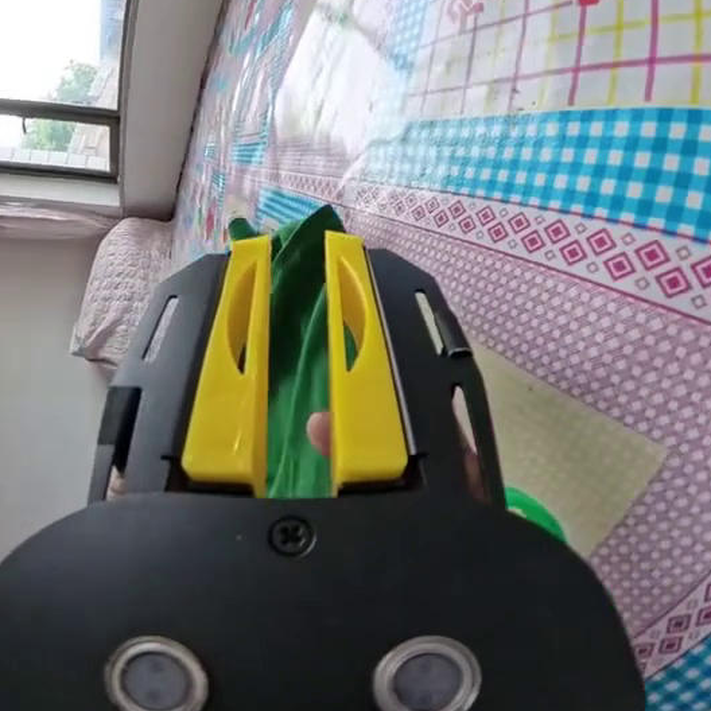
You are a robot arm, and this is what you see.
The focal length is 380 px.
### Which of the two, the spot at (121,319) or the spot at (344,109), is further from the camera?
My answer is the spot at (121,319).

### What's the camera depth reading for the spot at (12,167)?
About 1.73 m.

### does the spot at (517,191) sit further than 0.075 m away from the lens
True or false?
True

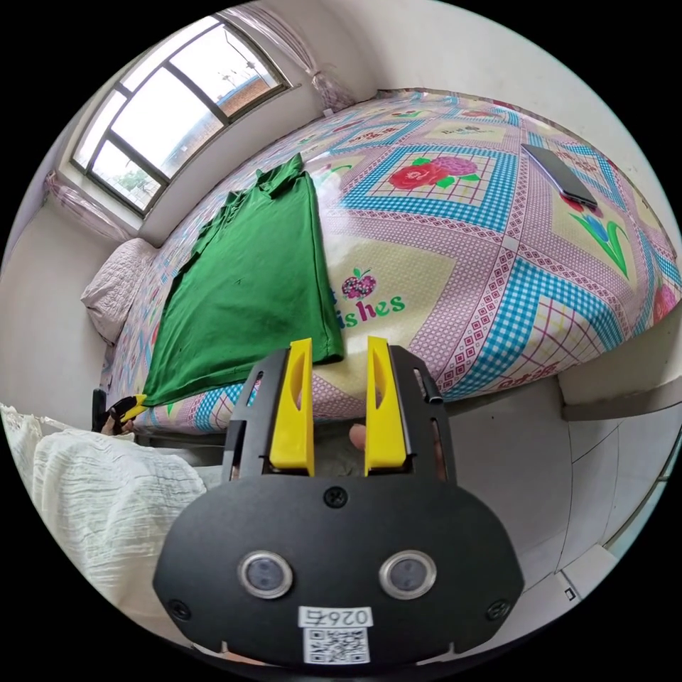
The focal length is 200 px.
### Which of the two, the spot at (445,392) or the spot at (402,502), is further from the camera?
My answer is the spot at (445,392).

### What's the camera depth reading for the spot at (317,341)?
About 0.24 m.

### does the spot at (203,486) sit further than 0.09 m away from the lens
True or false?
True

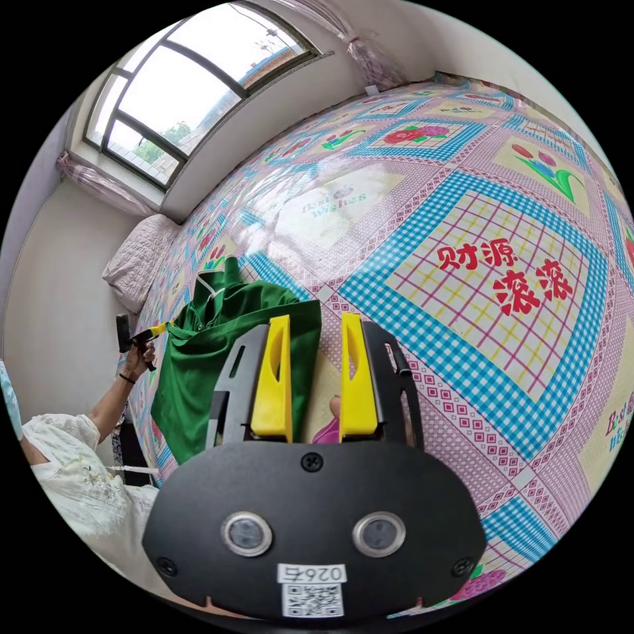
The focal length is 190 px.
### Which of the two, the spot at (303,439) or the spot at (365,448), is further from the camera?
My answer is the spot at (303,439).

### What's the camera depth reading for the spot at (295,457)?
About 0.05 m.

### does the spot at (242,288) sit further than 0.7 m away from the lens
True or false?
False

